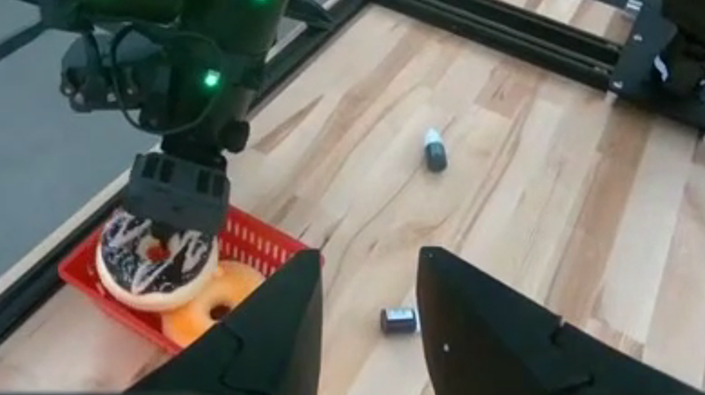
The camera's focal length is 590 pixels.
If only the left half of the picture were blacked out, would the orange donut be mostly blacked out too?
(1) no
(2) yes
2
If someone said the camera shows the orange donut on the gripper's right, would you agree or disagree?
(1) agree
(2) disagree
2
